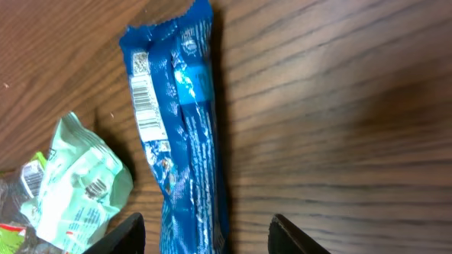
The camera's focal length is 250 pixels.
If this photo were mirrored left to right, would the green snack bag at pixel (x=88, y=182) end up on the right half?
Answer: yes
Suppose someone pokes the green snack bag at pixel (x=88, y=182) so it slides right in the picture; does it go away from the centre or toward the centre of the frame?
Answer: toward the centre
